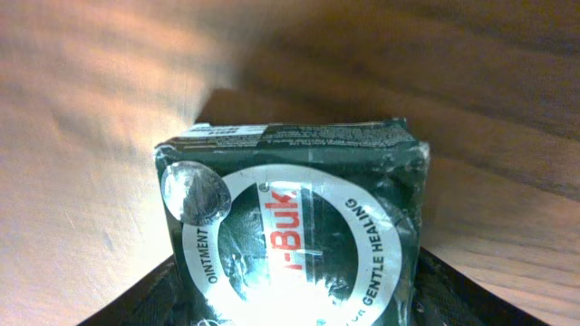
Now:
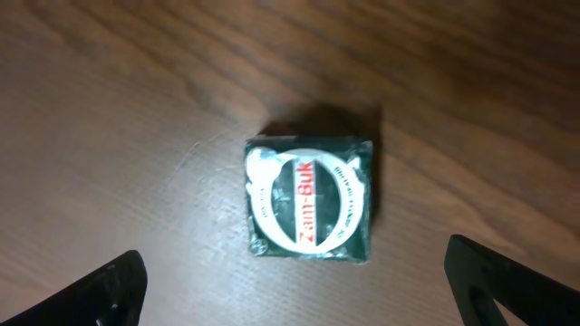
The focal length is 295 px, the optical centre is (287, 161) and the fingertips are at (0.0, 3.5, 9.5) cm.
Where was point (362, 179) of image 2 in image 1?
[403, 223]
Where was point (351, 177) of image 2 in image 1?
[380, 217]
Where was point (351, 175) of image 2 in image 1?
[380, 214]
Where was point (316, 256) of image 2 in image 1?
out of view
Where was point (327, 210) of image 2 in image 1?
[331, 274]
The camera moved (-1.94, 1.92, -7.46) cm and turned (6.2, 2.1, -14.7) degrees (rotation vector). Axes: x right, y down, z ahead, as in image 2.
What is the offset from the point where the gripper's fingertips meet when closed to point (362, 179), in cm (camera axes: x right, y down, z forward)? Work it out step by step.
Match in image 1: (403, 223)
Lens distortion: small
Without the rotation = (403, 223) rotated by (-6.2, -2.1, 14.7) degrees = (371, 283)
Parallax in y = 283 - 179 = 104 px
Pixels from centre = 283 - 161 = 122 px
Depth = (focal length * move down - pixels from centre * move ahead) / parallax = (295 * 1.92 - 122 * (-7.46)) / 104 = (566.4 - (-910.12)) / 104 = 1476.52 / 104 = 14.2 cm
Right of the camera = (x - centre x) * depth / focal length = (362 - 287) * 14.2 / 295 = 3.6 cm
Down from the camera = (y - centre y) * depth / focal length = (179 - 161) * 14.2 / 295 = 0.9 cm
Offset = (right, down, depth) - fingertips = (3.6, 0.9, 14.2) - (0.0, 3.5, 9.5) = (3.6, -2.6, 4.7) cm
If I closed now, would that point be between the fingertips? no
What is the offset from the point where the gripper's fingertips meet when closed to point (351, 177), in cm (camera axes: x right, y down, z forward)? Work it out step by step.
Match in image 1: (380, 217)
Lens distortion: small
Without the rotation = (380, 217) rotated by (-6.2, -2.1, 14.7) degrees = (349, 271)
Parallax in y = 271 - 177 = 94 px
Pixels from centre = 271 - 161 = 110 px
Depth = (focal length * move down - pixels from centre * move ahead) / parallax = (295 * 1.92 - 110 * (-7.46)) / 94 = (566.4 - (-820.6)) / 94 = 1387 / 94 = 14.8 cm
Right of the camera = (x - centre x) * depth / focal length = (351 - 287) * 14.8 / 295 = 3.2 cm
Down from the camera = (y - centre y) * depth / focal length = (177 - 161) * 14.8 / 295 = 0.8 cm
Offset = (right, down, depth) - fingertips = (3.2, 0.8, 14.8) - (0.0, 3.5, 9.5) = (3.2, -2.7, 5.3) cm
If I closed now, would that point be between the fingertips? no
